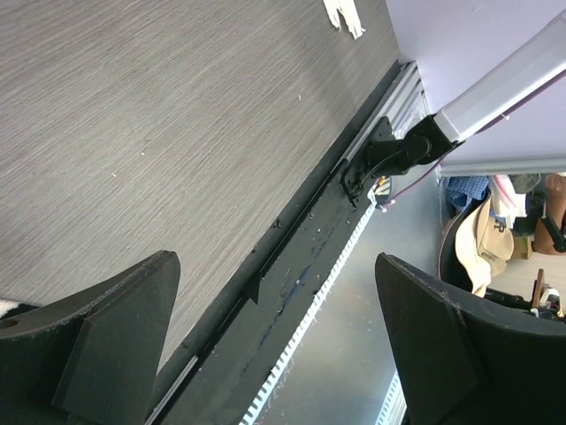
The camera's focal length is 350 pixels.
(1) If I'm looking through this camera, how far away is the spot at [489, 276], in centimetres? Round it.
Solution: roughly 91 cm
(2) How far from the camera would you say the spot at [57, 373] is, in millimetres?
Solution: roughly 68 mm
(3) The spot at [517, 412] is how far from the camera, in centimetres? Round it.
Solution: roughly 6 cm
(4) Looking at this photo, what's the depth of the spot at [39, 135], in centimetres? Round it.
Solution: roughly 27 cm
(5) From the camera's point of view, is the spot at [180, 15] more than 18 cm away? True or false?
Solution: true
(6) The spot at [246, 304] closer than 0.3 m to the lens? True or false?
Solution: false
